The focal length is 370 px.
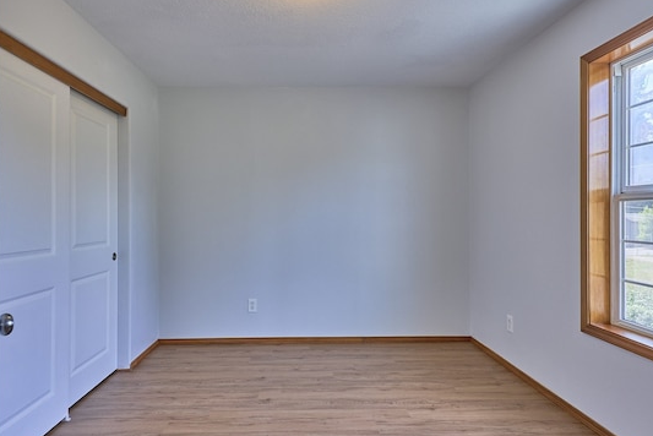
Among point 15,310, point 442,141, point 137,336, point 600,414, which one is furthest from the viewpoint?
point 442,141

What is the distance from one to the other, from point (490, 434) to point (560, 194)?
1.47m

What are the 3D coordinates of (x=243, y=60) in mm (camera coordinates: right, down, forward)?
(-647, -1211, 2829)

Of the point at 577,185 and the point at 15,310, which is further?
the point at 577,185

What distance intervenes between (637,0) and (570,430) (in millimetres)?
2216

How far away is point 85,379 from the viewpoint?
2.34m

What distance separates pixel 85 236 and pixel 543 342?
310 centimetres

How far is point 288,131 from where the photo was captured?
3.44 meters

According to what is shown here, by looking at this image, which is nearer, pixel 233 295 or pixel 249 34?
pixel 249 34

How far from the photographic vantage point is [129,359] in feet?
9.02

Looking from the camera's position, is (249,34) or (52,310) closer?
(52,310)

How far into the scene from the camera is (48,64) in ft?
6.25

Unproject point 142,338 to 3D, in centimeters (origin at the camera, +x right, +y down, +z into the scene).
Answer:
(-153, 100, 300)

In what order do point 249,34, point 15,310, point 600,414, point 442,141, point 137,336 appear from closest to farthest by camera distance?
point 15,310 → point 600,414 → point 249,34 → point 137,336 → point 442,141

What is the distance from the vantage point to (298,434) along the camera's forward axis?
1997mm

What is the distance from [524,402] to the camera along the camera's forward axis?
2.41 meters

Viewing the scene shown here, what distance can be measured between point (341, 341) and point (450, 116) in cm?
233

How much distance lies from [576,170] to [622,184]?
23 cm

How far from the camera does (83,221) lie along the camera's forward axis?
2.32 m

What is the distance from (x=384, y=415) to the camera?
2.20 metres

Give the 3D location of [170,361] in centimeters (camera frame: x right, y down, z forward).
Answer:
(-126, 116, 293)

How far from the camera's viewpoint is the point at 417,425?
2.11m

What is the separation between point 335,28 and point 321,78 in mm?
873
